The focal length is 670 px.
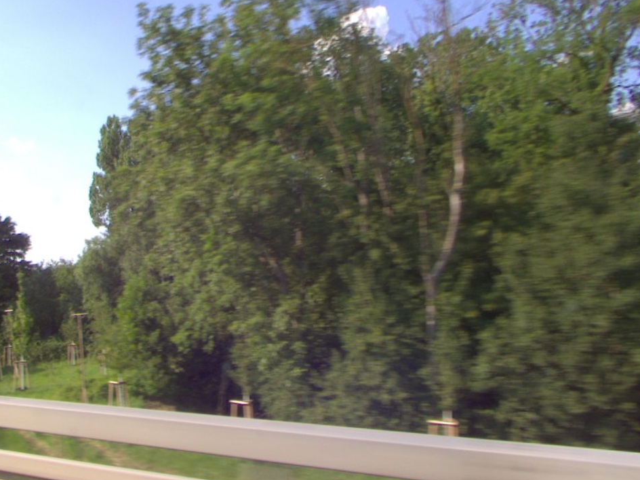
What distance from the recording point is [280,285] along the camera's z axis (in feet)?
97.4

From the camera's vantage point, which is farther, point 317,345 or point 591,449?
point 317,345

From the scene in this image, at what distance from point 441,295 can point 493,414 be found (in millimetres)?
3910

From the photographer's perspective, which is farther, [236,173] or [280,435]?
[280,435]

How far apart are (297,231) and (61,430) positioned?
13.3 meters

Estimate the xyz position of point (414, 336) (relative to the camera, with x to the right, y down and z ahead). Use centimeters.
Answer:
(304, 308, 2268)

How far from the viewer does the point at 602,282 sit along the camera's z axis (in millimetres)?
18674

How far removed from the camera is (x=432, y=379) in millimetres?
22066

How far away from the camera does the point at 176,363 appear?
4139 cm

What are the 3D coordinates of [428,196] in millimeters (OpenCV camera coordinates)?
(3340, -1277, 22397)

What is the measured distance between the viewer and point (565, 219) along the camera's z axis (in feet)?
64.8

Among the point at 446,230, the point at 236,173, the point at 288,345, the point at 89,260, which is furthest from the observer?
the point at 89,260

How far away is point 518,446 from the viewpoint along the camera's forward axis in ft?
68.4

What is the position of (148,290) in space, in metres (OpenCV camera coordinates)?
(-9.69, 2.70, 36.65)

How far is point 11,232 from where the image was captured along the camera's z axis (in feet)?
194

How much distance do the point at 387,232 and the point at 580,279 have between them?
6190 mm

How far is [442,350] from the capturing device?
69.0 feet

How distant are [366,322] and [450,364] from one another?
312 centimetres

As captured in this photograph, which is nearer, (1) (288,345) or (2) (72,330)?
(1) (288,345)

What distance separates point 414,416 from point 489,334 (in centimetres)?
420

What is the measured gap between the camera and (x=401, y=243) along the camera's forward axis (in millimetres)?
23878

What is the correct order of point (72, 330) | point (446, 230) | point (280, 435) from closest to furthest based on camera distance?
point (446, 230), point (280, 435), point (72, 330)

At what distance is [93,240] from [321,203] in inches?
1174
